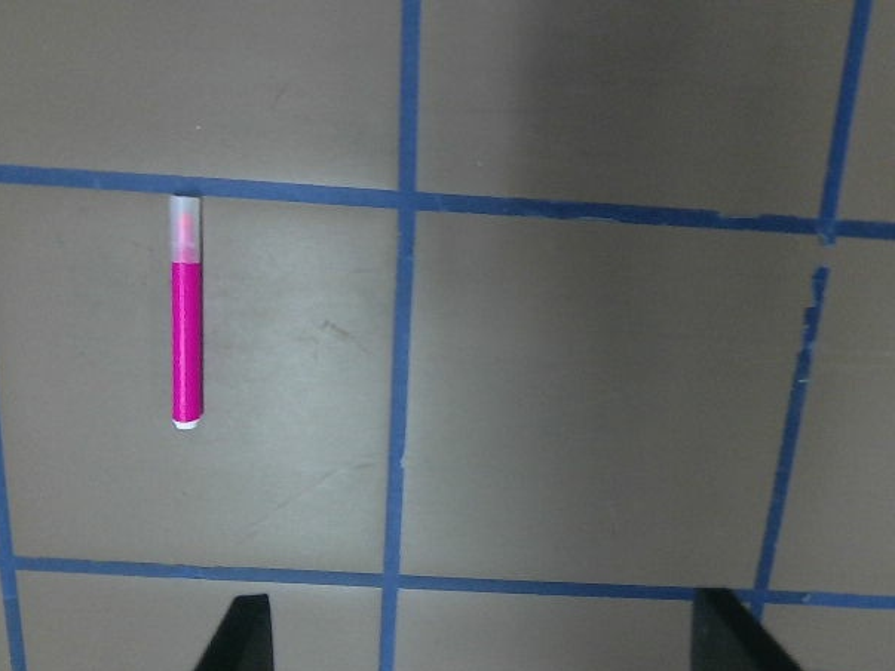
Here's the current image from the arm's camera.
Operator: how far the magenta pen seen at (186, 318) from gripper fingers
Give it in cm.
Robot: Looks like 29.0 cm.
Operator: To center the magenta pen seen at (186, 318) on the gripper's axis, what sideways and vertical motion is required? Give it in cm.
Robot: It's 15.1 cm left and 5.4 cm up.
